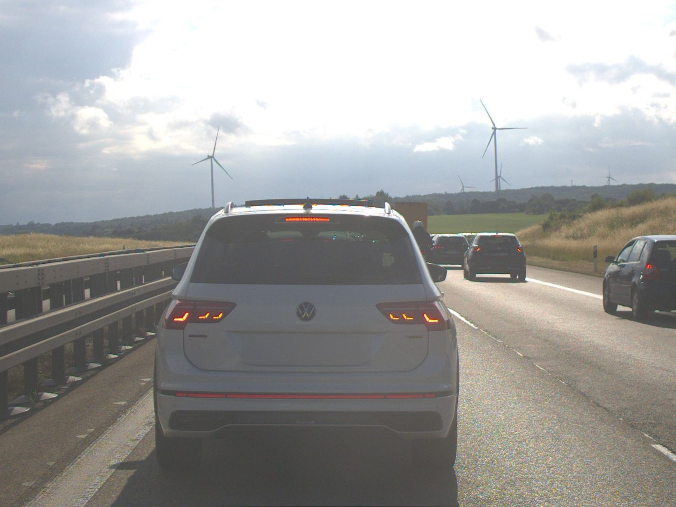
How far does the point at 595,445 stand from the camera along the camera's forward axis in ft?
33.6

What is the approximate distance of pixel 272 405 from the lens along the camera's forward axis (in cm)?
784

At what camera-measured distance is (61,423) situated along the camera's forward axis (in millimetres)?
11226

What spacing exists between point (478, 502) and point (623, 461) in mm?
1799

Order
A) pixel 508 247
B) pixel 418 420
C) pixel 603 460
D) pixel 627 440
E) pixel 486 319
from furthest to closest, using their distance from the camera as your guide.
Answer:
pixel 508 247 > pixel 486 319 > pixel 627 440 > pixel 603 460 > pixel 418 420

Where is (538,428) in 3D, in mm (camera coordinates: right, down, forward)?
(1515, 1315, 10969)

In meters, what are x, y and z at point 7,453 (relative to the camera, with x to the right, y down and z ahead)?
(-2.26, 1.36, 9.92)

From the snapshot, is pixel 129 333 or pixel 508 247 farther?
pixel 508 247

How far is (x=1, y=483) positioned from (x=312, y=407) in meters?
2.06

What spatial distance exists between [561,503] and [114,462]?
3.01 metres

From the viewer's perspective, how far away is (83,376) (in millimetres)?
15962

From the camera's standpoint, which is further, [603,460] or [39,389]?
[39,389]

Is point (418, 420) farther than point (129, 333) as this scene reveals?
No

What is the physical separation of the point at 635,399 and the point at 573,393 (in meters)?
0.70

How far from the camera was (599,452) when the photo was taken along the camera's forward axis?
978 cm

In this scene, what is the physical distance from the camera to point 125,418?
37.5 ft

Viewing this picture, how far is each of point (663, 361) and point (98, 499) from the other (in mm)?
9761

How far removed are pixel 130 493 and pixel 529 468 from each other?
2.60 m

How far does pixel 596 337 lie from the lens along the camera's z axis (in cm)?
1986

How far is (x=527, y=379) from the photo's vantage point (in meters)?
14.5

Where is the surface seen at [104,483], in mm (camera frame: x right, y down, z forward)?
(-1378, 1352, 8561)

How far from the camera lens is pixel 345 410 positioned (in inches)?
311

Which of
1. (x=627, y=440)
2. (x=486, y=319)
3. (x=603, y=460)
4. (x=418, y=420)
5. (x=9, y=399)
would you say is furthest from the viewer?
(x=486, y=319)
